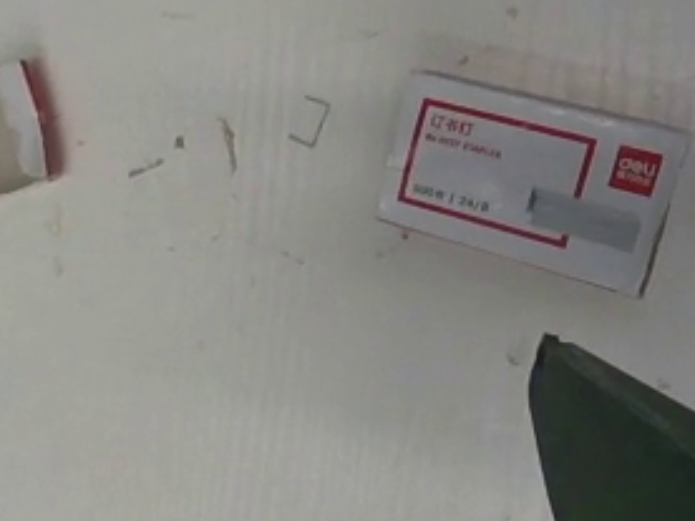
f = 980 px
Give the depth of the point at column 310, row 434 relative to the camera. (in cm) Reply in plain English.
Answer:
Around 28.3 centimetres.
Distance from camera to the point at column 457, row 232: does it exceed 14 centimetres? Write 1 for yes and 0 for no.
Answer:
1
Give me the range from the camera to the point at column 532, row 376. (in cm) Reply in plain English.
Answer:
Around 25.7 centimetres.
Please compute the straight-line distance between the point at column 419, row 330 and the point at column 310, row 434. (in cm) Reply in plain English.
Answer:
About 4.6 centimetres, straight-line.
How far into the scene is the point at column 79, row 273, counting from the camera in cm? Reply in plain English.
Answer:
Somewhere near 30.4 centimetres.
